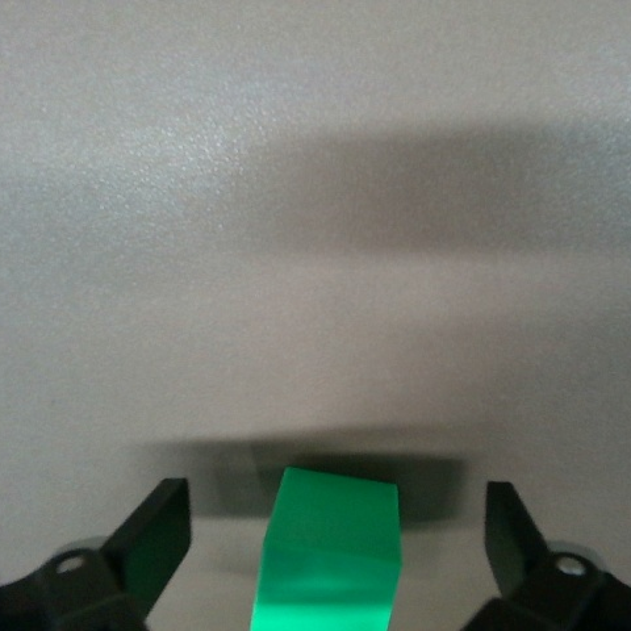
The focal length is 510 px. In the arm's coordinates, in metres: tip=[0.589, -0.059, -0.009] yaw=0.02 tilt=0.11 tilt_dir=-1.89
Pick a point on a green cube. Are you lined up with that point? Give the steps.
Green cube: pixel (330, 550)
Where the gripper would land: (338, 513)
Offset right in the picture ≈ 0.002 m
Offset up in the picture ≈ 0.013 m (as if seen from straight overhead; perspective puts the point's pixel below the landing spot)
Picture right, in the arm's axes = (cos(yaw), sin(yaw)) = (cos(0.02), sin(0.02)) = (1.000, 0.020)
Picture up, in the arm's axes = (-sin(yaw), cos(yaw)) = (-0.020, 1.000)
Move = offset right × picture right + offset up × picture up = 0.002 × (1.000, 0.020) + 0.013 × (-0.020, 1.000) = (0.002, 0.013) m
New position = tip + move = (0.589, -0.059) + (0.002, 0.013) = (0.591, -0.046) m
Length of the move = √(0.002² + 0.013²) = 0.013 m
Lined up (within 0.02 m)? 0.013 < 0.02, so yes
